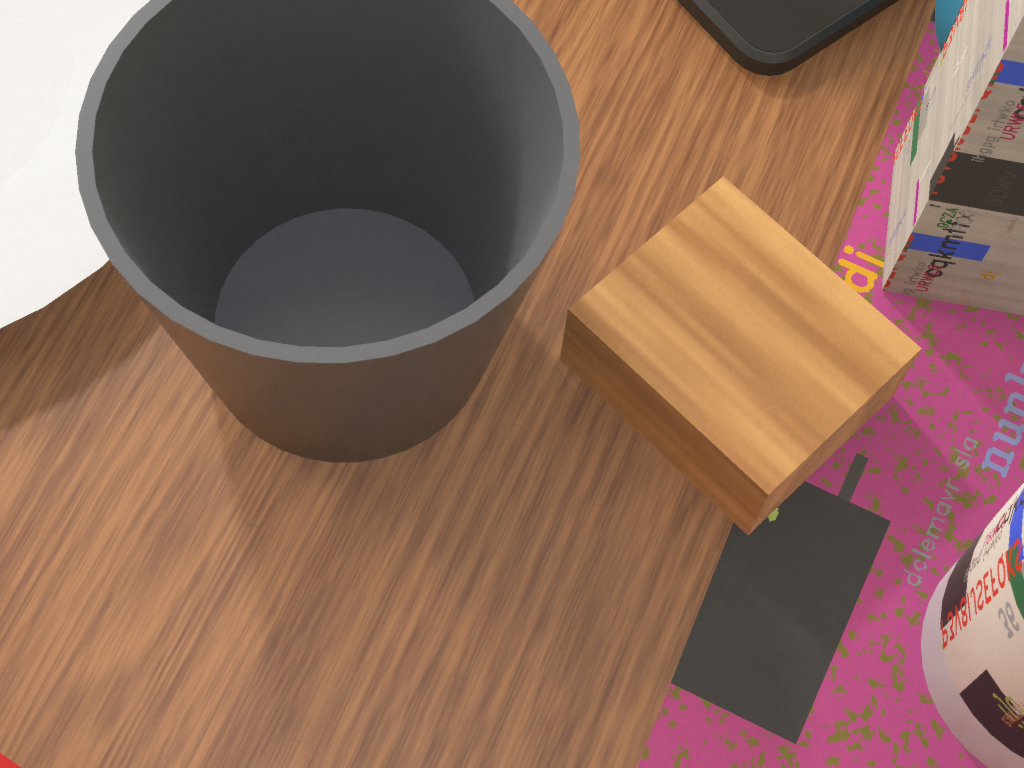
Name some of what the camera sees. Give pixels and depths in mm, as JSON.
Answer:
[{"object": "cup", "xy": [331, 201], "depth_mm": 386}]

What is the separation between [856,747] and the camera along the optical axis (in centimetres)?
34.7

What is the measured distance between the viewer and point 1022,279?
1.230 feet

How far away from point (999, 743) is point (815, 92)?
0.527 feet

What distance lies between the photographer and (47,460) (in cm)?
36.4

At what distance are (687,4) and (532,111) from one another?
10.5 centimetres

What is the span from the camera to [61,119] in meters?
0.393

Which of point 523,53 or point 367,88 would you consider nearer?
point 523,53

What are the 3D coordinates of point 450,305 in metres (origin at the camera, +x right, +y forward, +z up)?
(-0.013, 0.379, 0.017)

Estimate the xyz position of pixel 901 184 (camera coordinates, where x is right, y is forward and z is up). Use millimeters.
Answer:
(87, 388, 45)

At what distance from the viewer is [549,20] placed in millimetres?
417

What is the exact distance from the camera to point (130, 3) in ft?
1.315

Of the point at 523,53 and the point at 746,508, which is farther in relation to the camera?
the point at 746,508

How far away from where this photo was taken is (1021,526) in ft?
0.975

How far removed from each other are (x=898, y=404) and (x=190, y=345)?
159mm

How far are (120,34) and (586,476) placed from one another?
0.431ft

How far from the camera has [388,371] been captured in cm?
30.1
